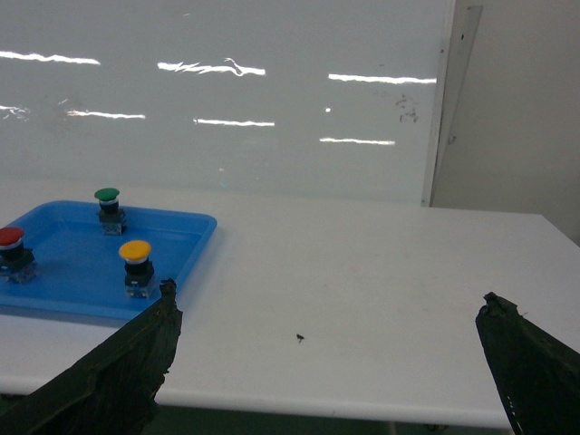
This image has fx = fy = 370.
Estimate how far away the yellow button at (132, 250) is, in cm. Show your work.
True span ≈ 3.9 cm
Endpoints: (119, 250), (150, 250)
Span in the image = 150 − 119 = 31 px
Distance = focal length × true span / span in the image = 370 × 3.9 / 31 = 46.5 cm
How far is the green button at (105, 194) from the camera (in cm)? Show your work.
True span ≈ 3.7 cm
Endpoints: (94, 194), (118, 194)
Span in the image = 118 − 94 = 24 px
Distance = focal length × true span / span in the image = 370 × 3.7 / 24 = 57.0 cm
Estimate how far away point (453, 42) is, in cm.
72.0
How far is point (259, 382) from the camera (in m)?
0.398
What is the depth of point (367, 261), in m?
0.610
